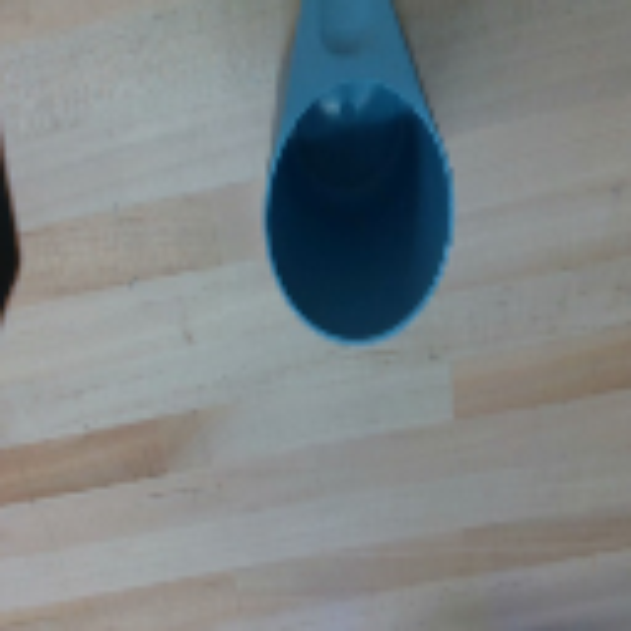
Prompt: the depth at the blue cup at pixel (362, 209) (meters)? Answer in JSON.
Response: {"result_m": 0.340}

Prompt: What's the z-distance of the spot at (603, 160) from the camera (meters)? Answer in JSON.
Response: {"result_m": 0.341}

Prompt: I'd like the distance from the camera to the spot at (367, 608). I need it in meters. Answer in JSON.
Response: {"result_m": 0.466}

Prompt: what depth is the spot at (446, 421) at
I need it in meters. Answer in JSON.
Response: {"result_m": 0.404}

